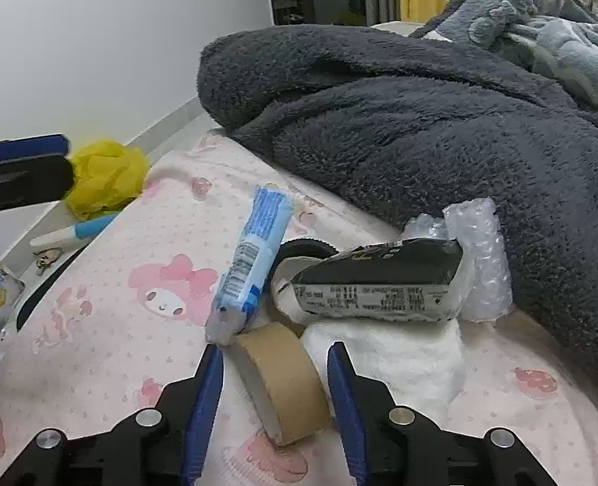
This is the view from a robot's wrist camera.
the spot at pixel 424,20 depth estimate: 147.4 centimeters.
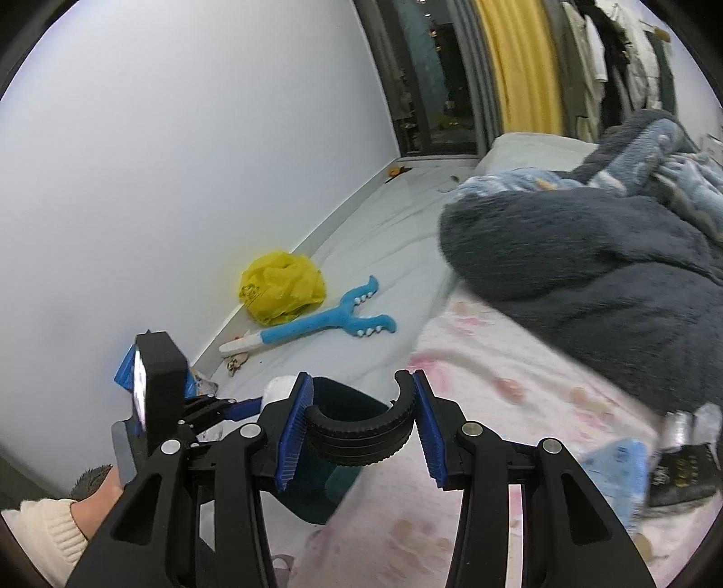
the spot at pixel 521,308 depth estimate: 24.0 centimeters.
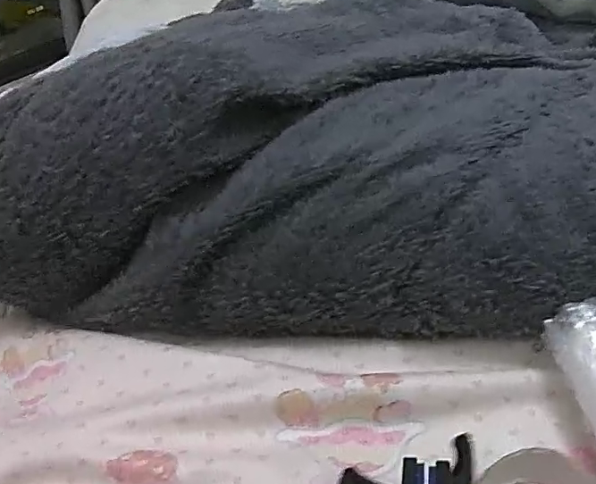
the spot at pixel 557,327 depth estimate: 20.1 centimeters.
